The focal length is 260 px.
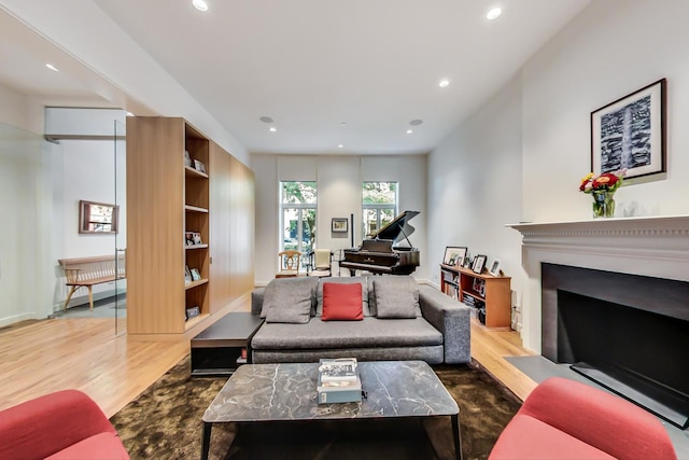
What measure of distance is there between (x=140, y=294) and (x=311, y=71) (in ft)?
11.4

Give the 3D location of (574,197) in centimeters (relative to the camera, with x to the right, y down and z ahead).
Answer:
(221, -31, 251)

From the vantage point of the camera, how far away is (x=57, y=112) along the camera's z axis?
160 inches

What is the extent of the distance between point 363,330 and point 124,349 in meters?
2.78

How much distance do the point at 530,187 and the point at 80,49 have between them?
4580 millimetres

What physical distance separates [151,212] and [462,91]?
4453 millimetres

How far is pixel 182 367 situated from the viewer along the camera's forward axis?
2.58 metres

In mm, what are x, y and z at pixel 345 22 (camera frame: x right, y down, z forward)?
(5, -1962, 2465)

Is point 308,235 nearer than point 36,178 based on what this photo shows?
No

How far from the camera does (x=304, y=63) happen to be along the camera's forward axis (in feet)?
10.1

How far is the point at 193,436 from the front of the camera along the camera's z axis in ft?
5.57

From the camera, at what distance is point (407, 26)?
2504 mm

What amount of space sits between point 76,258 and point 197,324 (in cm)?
290

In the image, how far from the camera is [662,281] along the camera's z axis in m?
1.82

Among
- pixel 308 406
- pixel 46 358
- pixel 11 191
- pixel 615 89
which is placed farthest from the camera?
pixel 11 191

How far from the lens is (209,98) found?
12.9ft

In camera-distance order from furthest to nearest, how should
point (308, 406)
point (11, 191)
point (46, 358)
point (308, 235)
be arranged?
point (308, 235), point (11, 191), point (46, 358), point (308, 406)

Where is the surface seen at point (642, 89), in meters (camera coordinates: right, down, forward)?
(2.20, -1.04, 1.93)

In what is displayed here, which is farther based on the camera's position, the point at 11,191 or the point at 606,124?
the point at 11,191

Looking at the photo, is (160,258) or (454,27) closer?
(454,27)

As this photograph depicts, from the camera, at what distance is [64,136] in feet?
13.4

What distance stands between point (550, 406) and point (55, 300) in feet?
20.6

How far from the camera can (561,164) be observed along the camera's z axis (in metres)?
2.64
